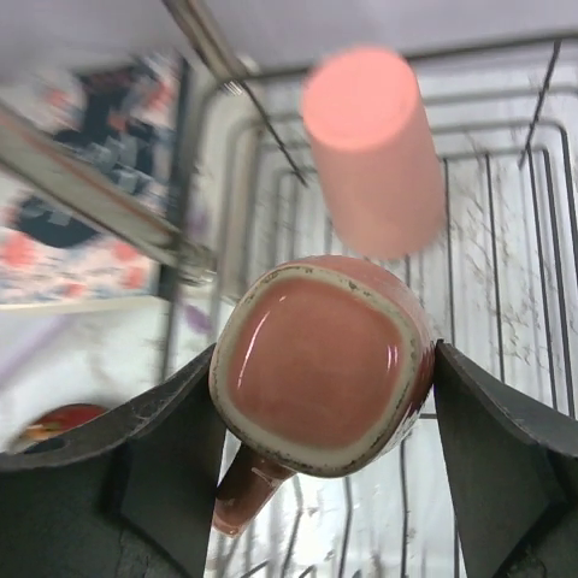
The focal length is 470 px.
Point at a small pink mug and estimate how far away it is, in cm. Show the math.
Pixel: (322, 373)
Edge pixels: (250, 290), (348, 473)
Span in pixels = sqrt((348 - 250)^2 + (473 - 290)^2) = 208 px
True span ≈ 5.0 cm
Depth = focal length * true span / span in pixels = 470 * 5.0 / 208 = 11.3 cm
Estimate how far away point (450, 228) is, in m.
0.365
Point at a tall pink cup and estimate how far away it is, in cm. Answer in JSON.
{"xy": [364, 117], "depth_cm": 23.0}
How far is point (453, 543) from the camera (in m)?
0.304
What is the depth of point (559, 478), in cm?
6.4
